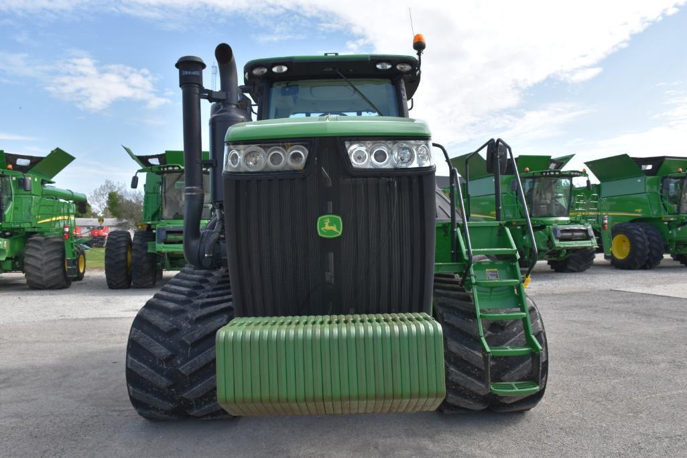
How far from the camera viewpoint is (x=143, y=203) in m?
12.5

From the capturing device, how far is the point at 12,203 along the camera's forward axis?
12.3 meters

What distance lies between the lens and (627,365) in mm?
4637

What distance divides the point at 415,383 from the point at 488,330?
1169 mm

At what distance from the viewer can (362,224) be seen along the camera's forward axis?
8.95 feet

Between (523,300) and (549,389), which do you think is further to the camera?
(549,389)

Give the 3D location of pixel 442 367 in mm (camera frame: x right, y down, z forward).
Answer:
(452, 632, 2307)

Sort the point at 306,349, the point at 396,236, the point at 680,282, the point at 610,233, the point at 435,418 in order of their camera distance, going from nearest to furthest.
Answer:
the point at 306,349 → the point at 396,236 → the point at 435,418 → the point at 680,282 → the point at 610,233

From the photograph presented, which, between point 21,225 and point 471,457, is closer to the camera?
point 471,457

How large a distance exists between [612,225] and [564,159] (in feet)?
10.3

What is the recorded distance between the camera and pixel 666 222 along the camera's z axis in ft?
49.5

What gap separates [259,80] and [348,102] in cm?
69

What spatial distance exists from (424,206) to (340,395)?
41.9 inches

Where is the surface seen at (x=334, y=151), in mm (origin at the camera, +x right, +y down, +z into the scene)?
(-49, -399, 2617)

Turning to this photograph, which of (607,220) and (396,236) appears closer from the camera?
(396,236)

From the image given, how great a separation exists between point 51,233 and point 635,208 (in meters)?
16.8

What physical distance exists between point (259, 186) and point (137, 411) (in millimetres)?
1779

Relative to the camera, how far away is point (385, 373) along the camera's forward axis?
7.49ft

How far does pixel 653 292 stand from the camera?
9672mm

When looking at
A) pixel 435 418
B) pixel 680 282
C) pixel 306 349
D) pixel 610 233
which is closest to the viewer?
pixel 306 349

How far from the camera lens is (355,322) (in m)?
2.43

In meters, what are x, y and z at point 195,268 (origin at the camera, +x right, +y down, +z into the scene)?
(-1.12, 0.30, 3.83)

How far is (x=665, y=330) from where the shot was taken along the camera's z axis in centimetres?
612
